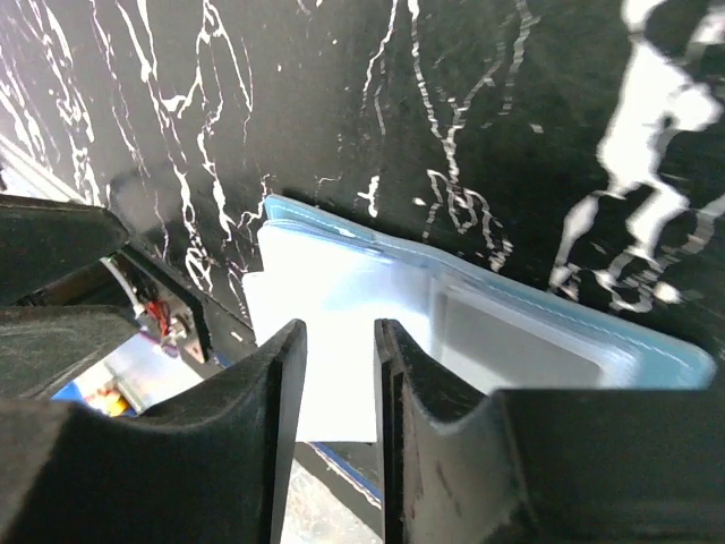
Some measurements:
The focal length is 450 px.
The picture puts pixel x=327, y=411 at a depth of 193 mm.
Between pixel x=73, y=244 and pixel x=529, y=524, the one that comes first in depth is pixel x=529, y=524.
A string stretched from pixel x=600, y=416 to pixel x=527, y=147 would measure 92 mm.
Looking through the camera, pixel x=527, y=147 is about 112 mm away.
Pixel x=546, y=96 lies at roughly 103 mm from the camera.
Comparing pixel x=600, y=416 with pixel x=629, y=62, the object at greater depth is pixel x=629, y=62.
